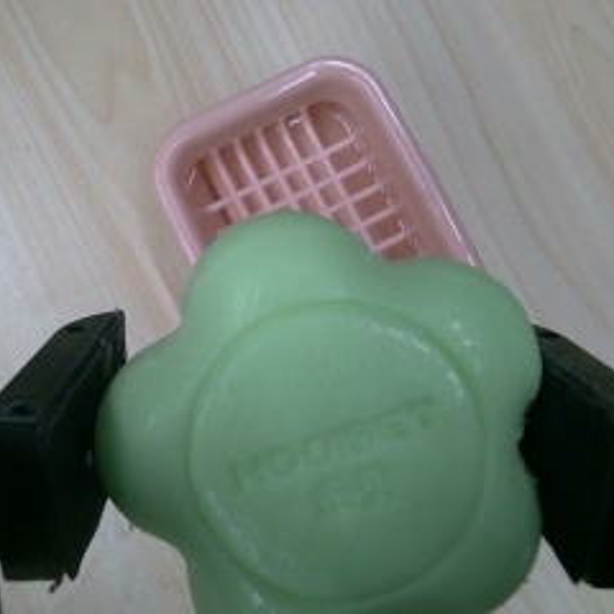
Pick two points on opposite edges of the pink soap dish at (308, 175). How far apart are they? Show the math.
Physical size ≈ 8.8 cm
Opposite edges: (157, 162), (423, 162)
Size in the image = 423 − 157 = 266 px
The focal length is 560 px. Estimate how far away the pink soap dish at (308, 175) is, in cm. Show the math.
Depth = focal length × physical size / size in the image = 560 × 8.8 / 266 = 18.5 cm
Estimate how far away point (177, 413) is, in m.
0.071
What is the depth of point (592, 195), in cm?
21.4
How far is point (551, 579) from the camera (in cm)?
20.5
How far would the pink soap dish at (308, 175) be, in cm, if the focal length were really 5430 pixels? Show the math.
Depth = focal length × physical size / size in the image = 5430 × 8.8 / 266 = 179.6 cm
